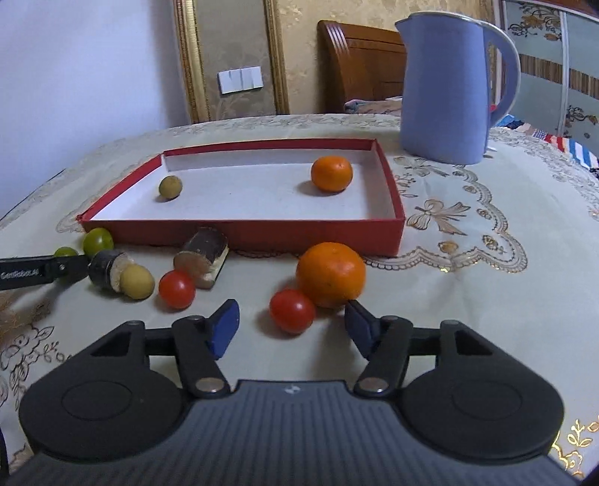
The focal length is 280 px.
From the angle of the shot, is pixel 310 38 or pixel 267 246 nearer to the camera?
pixel 267 246

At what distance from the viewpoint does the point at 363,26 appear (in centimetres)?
107.1

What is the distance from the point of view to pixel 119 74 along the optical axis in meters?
0.76

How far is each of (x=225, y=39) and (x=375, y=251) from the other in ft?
3.37

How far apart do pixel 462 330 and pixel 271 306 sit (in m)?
0.10

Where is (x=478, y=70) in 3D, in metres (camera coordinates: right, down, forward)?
(0.267, -0.237, 0.278)

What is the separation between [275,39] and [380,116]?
65.2cm

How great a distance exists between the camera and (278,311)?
0.498ft

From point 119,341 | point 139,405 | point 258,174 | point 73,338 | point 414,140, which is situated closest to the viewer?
point 139,405

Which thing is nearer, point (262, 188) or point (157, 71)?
point (262, 188)

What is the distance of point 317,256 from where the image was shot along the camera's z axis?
0.543 feet

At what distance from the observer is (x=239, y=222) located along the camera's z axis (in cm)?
20.3

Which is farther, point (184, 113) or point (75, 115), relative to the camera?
point (184, 113)

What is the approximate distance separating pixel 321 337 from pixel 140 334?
105mm

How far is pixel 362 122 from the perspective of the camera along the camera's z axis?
1.805ft

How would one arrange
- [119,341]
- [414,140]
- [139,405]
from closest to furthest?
[139,405] → [119,341] → [414,140]

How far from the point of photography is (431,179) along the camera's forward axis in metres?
0.31

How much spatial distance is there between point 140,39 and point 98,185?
75.0 centimetres

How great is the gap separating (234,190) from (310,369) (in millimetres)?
232

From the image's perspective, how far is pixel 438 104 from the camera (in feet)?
1.06

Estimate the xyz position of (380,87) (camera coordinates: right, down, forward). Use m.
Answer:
(0.441, -0.744, 1.199)

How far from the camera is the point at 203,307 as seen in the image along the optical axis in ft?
0.59

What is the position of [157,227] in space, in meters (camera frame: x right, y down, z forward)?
(-0.115, -0.008, 0.220)
